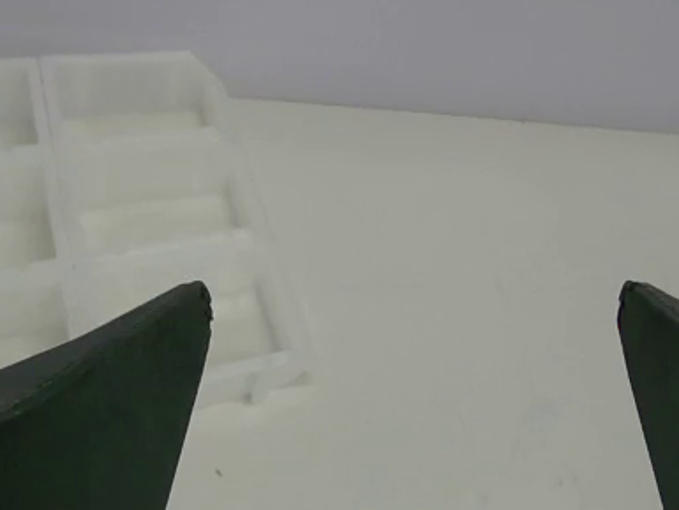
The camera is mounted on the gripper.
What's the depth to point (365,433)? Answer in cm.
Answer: 61.9
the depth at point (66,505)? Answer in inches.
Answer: 3.8
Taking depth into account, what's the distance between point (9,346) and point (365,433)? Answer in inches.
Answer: 11.9
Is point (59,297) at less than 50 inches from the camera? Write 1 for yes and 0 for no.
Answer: 1
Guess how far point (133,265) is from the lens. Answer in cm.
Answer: 59.1
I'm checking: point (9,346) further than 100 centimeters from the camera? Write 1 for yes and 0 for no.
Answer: 0
